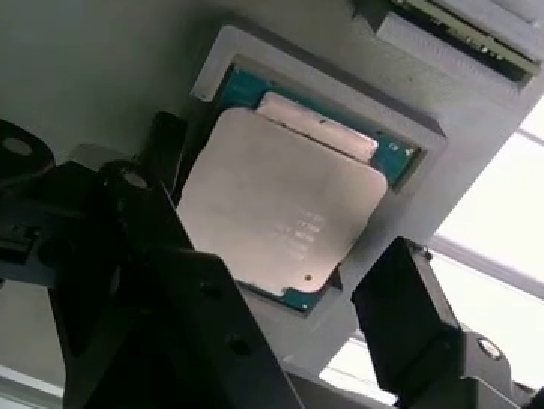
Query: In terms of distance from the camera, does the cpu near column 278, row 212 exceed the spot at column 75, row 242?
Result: yes
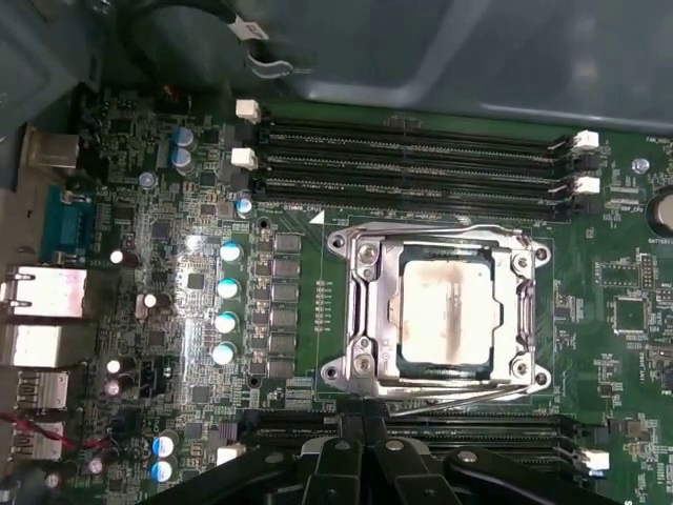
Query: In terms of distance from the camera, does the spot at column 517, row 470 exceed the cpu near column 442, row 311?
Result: no
